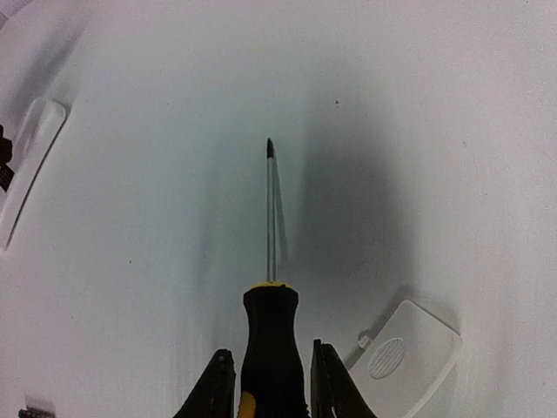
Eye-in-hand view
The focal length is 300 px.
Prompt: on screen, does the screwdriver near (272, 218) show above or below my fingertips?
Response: above

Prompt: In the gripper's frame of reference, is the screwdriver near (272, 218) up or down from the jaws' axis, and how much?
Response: up: 25 millimeters

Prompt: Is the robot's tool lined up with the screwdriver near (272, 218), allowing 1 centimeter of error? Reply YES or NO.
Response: NO

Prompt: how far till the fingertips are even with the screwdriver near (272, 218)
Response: 58 millimeters

